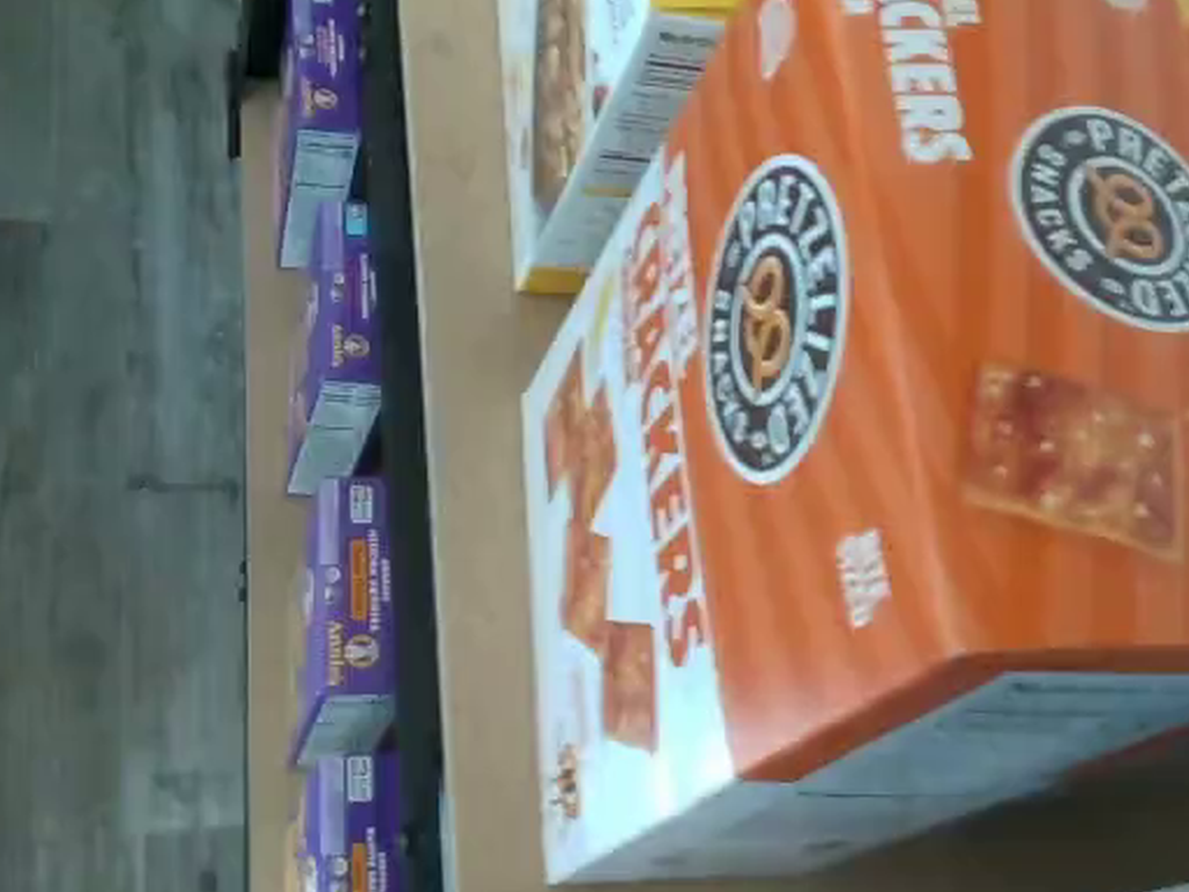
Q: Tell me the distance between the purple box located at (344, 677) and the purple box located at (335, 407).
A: Roughly 19.6 cm
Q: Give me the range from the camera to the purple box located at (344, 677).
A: Roughly 81.4 cm
